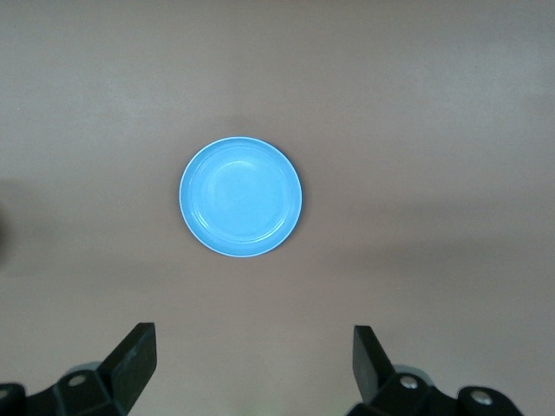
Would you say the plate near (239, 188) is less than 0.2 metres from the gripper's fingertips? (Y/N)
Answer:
N
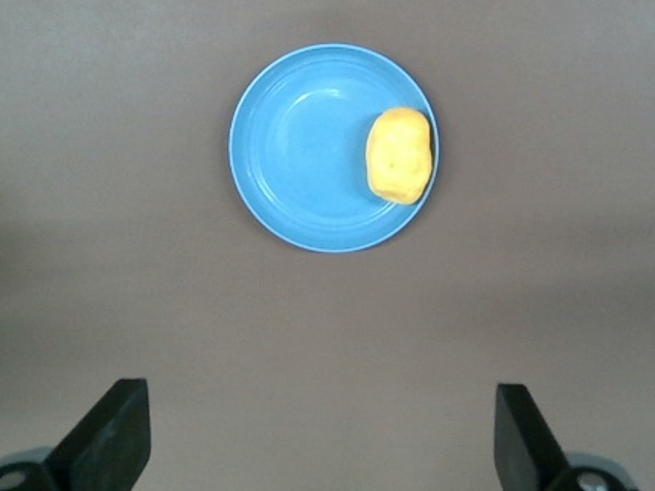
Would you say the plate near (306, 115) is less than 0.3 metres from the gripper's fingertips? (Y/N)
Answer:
N
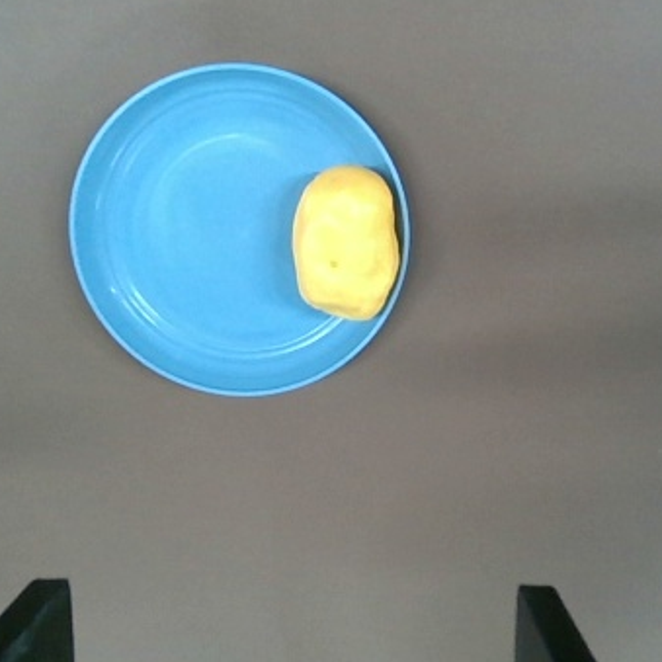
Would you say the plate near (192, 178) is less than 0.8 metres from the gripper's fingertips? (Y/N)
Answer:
Y
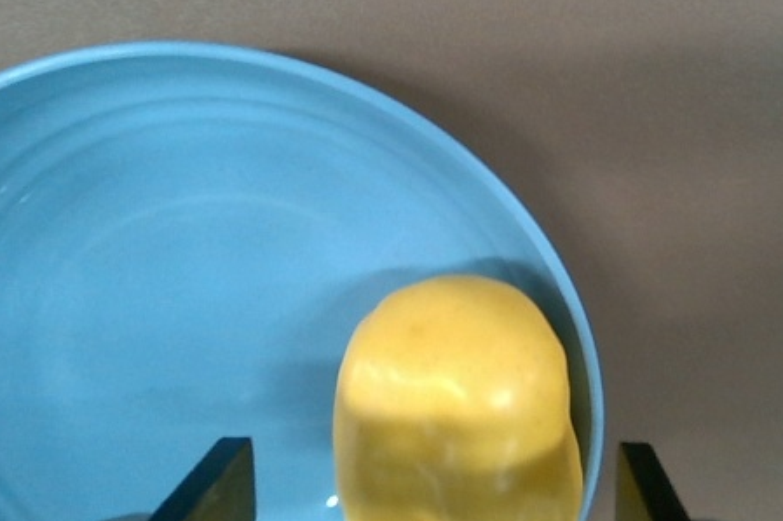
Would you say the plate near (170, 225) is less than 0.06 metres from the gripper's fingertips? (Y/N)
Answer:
N
